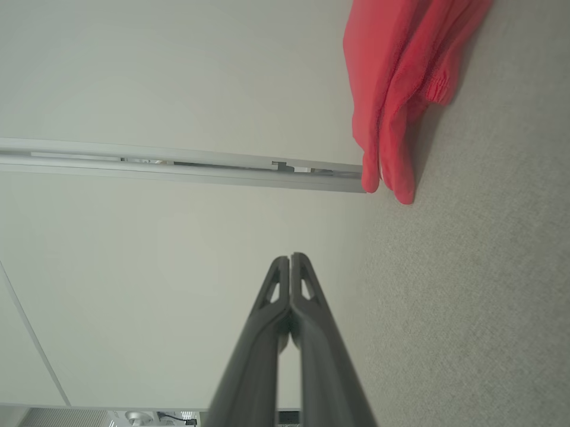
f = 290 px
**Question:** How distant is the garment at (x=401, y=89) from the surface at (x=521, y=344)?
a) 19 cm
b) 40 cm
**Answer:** a

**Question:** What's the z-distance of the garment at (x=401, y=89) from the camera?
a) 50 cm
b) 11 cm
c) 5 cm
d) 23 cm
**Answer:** d

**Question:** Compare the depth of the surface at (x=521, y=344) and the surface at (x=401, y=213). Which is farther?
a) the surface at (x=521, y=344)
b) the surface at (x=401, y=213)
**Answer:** b

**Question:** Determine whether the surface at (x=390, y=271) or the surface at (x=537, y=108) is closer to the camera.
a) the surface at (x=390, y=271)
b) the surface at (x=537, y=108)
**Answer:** b

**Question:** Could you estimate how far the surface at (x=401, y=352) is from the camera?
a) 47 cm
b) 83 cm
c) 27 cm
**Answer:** c

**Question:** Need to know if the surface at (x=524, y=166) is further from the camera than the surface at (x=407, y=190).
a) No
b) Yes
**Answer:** a

